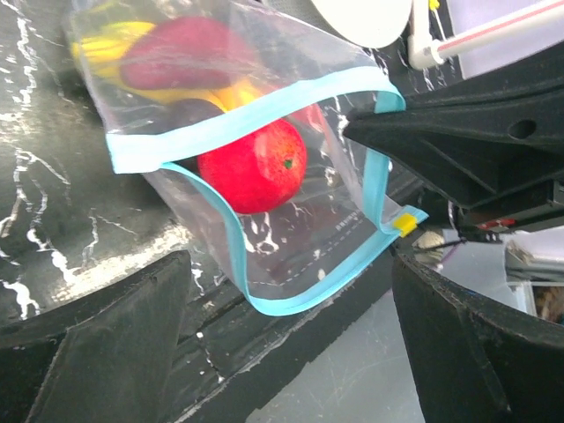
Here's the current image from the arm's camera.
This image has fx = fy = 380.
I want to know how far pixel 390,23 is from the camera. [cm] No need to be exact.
Approx. 45 centimetres

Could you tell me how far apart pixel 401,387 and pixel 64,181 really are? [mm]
Approx. 530 millimetres

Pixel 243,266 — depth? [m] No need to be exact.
Approx. 0.19 metres

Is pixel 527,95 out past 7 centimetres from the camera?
Yes

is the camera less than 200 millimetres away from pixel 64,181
No

